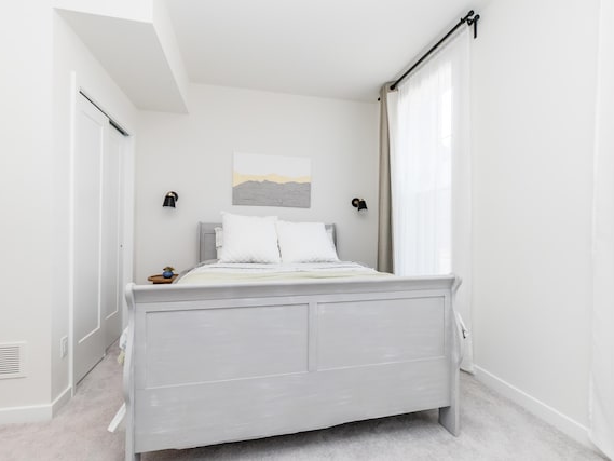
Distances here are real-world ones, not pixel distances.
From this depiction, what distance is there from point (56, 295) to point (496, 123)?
2.86 metres

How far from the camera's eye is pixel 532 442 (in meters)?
1.52

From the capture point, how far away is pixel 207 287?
1.32 metres

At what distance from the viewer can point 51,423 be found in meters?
1.73

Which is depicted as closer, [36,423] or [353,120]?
[36,423]

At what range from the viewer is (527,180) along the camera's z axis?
185 cm

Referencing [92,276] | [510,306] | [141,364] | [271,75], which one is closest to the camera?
[141,364]

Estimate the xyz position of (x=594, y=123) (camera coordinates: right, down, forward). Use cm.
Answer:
(138, -51, 149)

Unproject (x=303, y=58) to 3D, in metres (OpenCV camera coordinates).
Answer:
(-0.03, -1.54, 2.88)

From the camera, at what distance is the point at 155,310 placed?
1.29m

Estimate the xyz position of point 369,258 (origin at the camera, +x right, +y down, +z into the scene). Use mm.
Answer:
(748, 333, 3788)

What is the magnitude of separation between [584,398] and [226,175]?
3.28 meters

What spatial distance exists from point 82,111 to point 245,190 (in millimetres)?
1589

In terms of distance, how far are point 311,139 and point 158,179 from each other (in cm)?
169

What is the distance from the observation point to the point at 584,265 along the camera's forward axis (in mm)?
1525

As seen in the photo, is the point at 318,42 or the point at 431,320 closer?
the point at 431,320

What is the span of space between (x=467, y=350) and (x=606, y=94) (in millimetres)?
1693

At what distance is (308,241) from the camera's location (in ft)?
9.66

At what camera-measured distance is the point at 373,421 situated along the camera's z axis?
1.70 metres

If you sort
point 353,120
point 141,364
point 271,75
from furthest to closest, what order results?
point 353,120
point 271,75
point 141,364

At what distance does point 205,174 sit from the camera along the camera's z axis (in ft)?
11.3

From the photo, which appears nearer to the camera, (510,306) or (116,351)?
(510,306)

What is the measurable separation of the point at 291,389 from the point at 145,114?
10.2 ft
